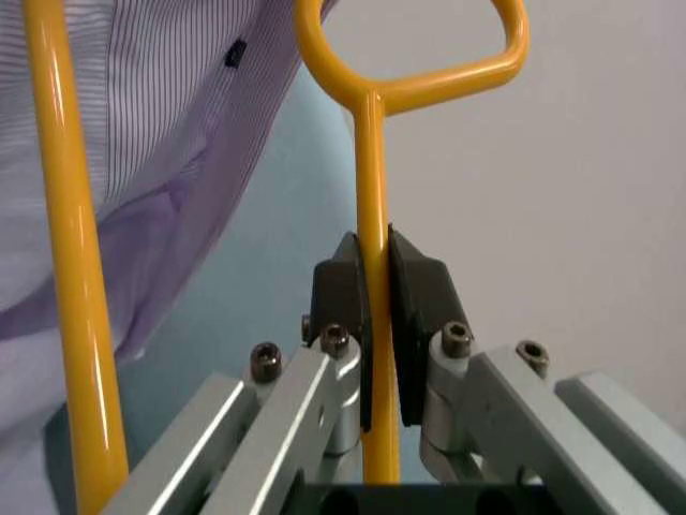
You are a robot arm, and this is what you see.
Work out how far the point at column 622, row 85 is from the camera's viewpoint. 468 mm
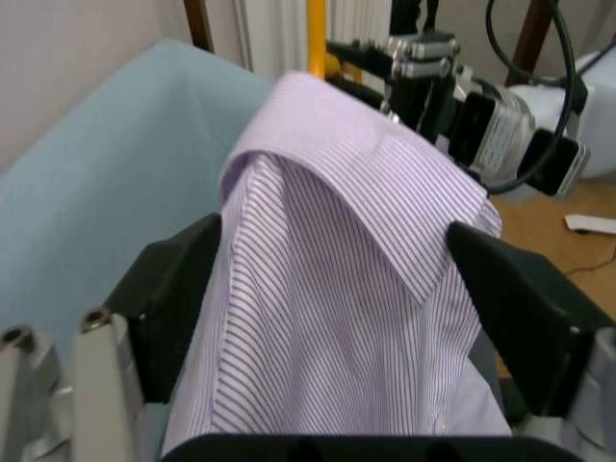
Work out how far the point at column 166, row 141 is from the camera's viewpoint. 580 mm
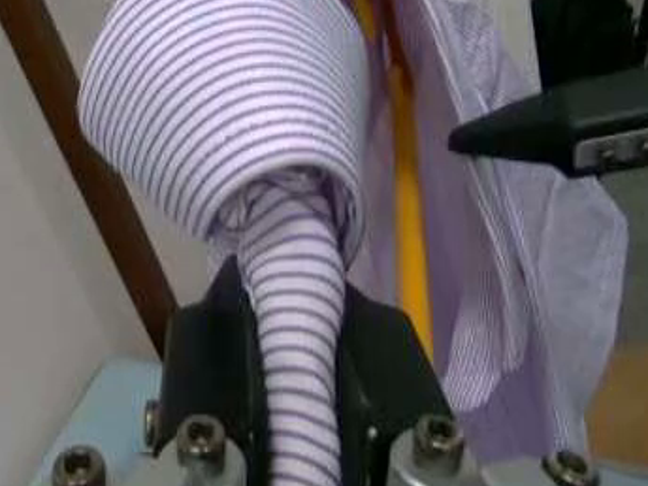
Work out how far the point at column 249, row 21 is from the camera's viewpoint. 126 mm
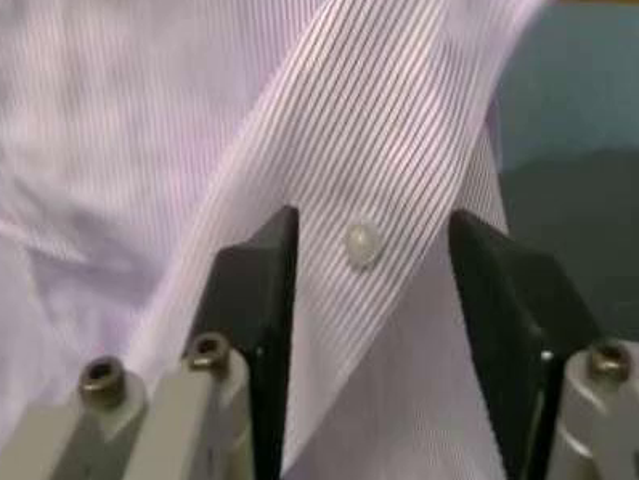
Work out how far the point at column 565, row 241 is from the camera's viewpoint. 608 mm
